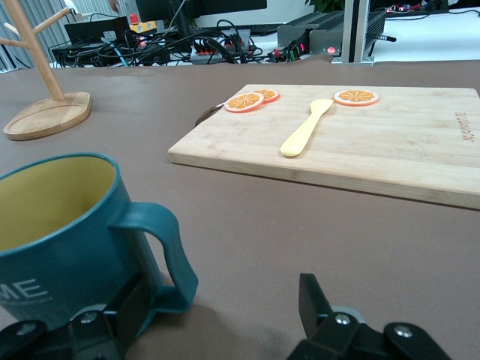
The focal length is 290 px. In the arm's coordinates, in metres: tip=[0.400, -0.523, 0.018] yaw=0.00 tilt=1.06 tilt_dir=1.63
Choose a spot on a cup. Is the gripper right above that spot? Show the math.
Cup: at (73, 243)
Going straight down, the gripper lands at: (231, 319)
Gap right in the picture ≈ -0.055 m
Gap up in the picture ≈ -0.013 m, after correcting for the viewing angle (in raw pixels, the point is above the landing spot)
Picture right, in the arm's axes = (cos(yaw), sin(yaw)) = (cos(0.00), sin(0.00)) = (1.000, 0.000)
Picture up, in the arm's axes = (-sin(yaw), cos(yaw)) = (0.000, 1.000)
Move = gap right · picture right + gap up · picture up = -0.055 · (1.000, 0.000) + (-0.013) · (0.000, 1.000) = (-0.055, -0.013) m
Target = tip + move = (0.400, -0.523) + (-0.055, -0.013) = (0.345, -0.536) m
Distance to move = √((-0.055)² + (-0.013)²) = 0.057 m
Lined up (within 0.02 m)? 0.057 ≥ 0.02, so no
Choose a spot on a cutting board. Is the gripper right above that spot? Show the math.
Cutting board: at (409, 145)
Going straight down, the gripper lands at: (231, 319)
Gap right in the picture ≈ 0.178 m
Gap up in the picture ≈ 0.156 m
Picture right, in the arm's axes = (cos(yaw), sin(yaw)) = (cos(0.00), sin(0.00)) = (1.000, 0.000)
Picture up, in the arm's axes = (-sin(yaw), cos(yaw)) = (0.000, 1.000)
Move = gap right · picture right + gap up · picture up = 0.178 · (1.000, 0.000) + 0.156 · (0.000, 1.000) = (0.178, 0.156) m
Target = tip + move = (0.400, -0.523) + (0.178, 0.156) = (0.578, -0.367) m
Distance to move = √(0.178² + 0.156²) = 0.237 m
Lined up (within 0.02 m)? 0.237 ≥ 0.02, so no
